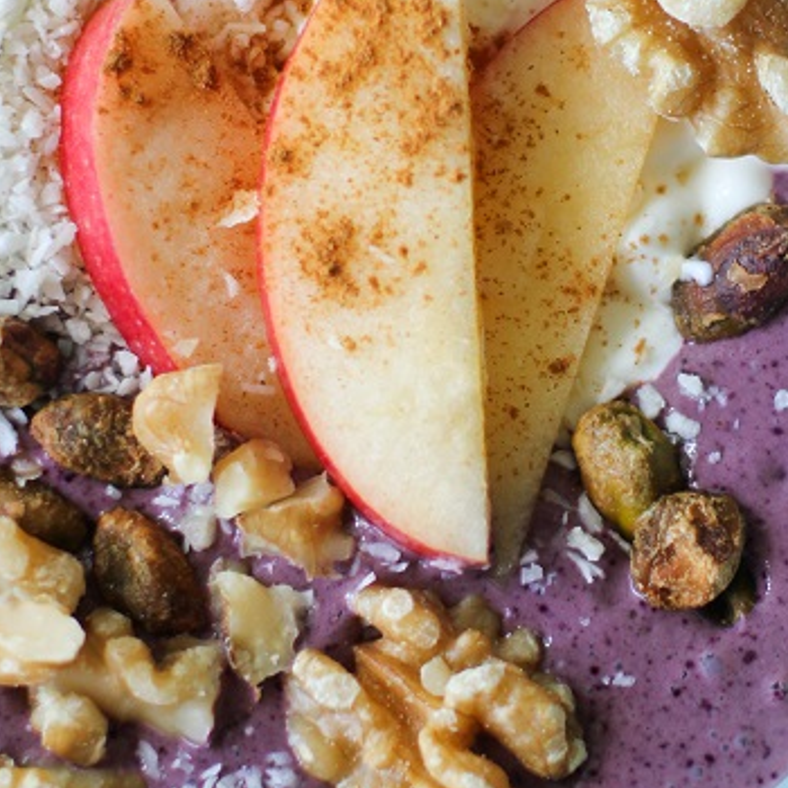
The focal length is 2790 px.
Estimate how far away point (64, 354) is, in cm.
26.9
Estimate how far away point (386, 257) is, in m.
0.261
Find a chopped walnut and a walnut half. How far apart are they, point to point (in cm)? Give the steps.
Chopped walnut: pixel (728, 16), depth ≈ 25.4 cm
Walnut half: pixel (433, 721), depth ≈ 26.1 cm
Gap across the image ≈ 7.1 cm
Depth gap = 26.1 − 25.4 = 0.7 cm
Total distance = √(gap across the image² + depth gap²) = √(7.1² + 0.7²) = 7.1 cm
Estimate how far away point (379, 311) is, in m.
0.261
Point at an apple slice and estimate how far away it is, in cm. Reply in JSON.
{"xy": [383, 237], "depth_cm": 26.1}
